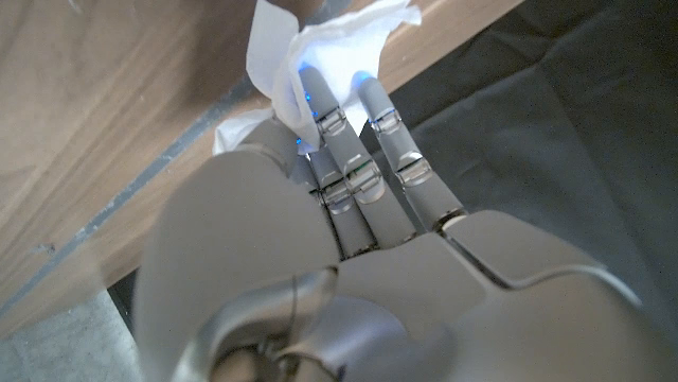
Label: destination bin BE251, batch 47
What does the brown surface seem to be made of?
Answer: It seems to be made of wood.
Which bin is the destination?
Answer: The destination bin is BE251.
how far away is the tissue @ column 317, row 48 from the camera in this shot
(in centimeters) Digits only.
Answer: 11.2
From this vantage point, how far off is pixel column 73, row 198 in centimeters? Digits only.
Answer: 20.3
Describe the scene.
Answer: A grey robotic hand with jointed fingers grips a crumpled white tissue, with blue light glowing near its fingertips. Behind it is a brown wooden surface with a grey strip running across it. Dark, creased fabric fills the right side, and a patch of grey floor shows at the lower left.
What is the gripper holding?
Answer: It is holding a thin, crumpled white sheet that looks like a tissue.
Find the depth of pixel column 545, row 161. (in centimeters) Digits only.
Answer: 34.5
